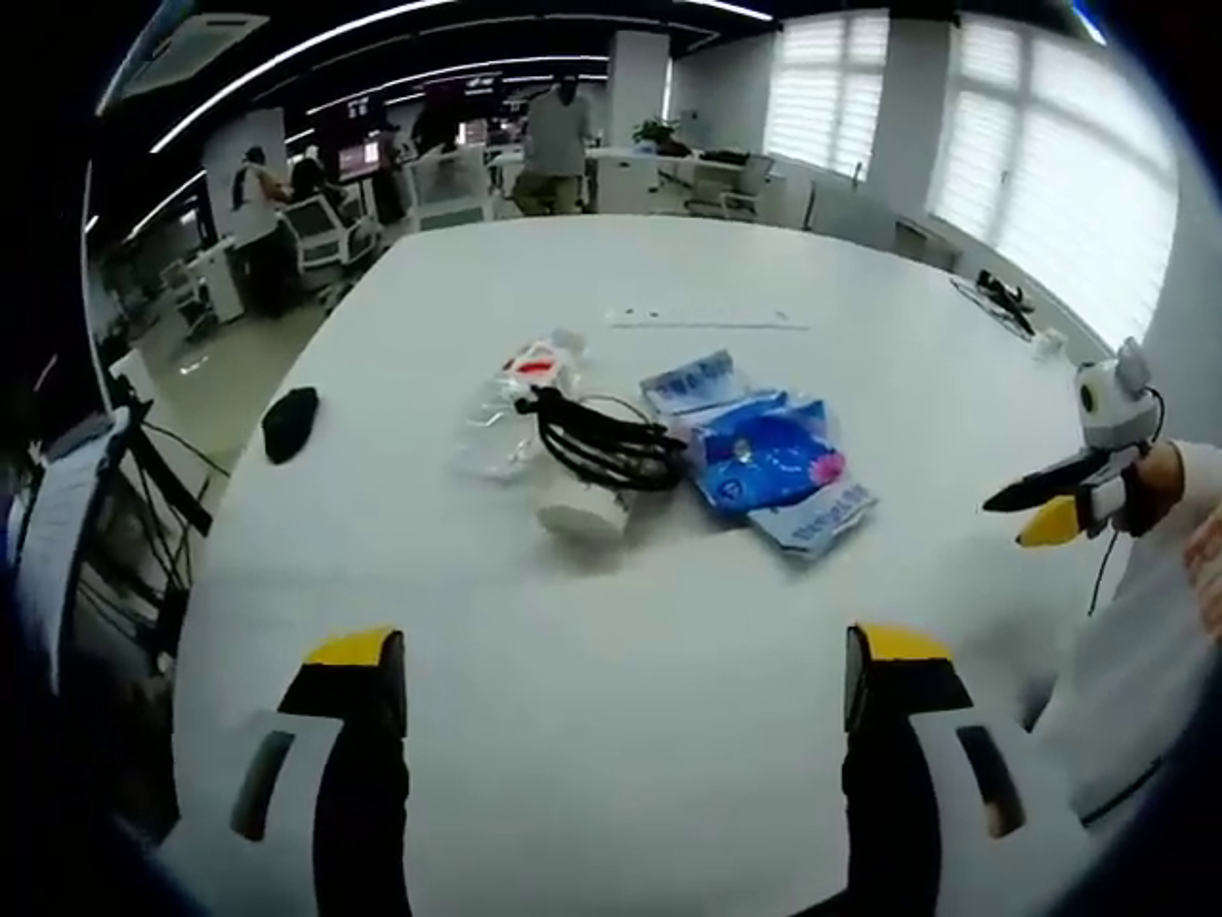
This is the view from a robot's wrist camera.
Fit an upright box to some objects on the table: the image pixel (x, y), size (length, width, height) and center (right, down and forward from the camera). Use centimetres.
white cup: [575, 509], [5.6, 2.5, 5.4], [-1.6, 3.7, 25.8] cm
blue plastic package: [772, 459], [20.9, 13.6, 4.5], [11.6, -1.4, 31.5] cm

